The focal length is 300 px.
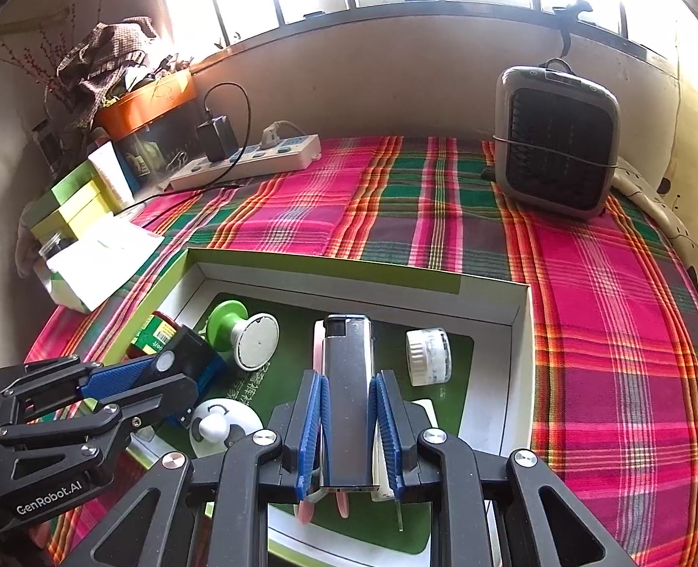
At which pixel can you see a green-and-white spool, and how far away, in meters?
(242, 332), 0.148 meters

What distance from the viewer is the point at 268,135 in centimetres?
39.1

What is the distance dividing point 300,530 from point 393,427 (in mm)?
80

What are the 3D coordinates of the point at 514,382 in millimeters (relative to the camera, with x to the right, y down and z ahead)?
(82, 48, 127)

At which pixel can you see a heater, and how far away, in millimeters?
(556,141), 188 millimeters

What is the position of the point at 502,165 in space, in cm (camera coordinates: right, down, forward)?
(14.0, -11.0, 23.5)

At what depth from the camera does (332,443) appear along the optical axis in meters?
0.103

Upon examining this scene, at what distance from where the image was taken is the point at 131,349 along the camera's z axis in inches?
6.12

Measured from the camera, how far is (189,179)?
41.6cm

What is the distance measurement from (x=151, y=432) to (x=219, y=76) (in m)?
0.643

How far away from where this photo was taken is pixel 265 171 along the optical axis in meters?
0.382

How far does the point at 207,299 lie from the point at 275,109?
443 millimetres

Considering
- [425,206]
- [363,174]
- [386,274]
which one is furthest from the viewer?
[363,174]

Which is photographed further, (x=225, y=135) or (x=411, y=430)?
(x=225, y=135)

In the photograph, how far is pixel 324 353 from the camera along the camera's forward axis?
128mm

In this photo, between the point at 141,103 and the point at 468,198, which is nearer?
the point at 468,198

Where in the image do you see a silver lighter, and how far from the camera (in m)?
[348, 401], 0.114 m

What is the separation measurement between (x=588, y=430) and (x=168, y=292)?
29.1 centimetres

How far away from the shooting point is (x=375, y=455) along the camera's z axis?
10.3 cm

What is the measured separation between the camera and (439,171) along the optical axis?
315mm

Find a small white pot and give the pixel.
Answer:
[428,357]
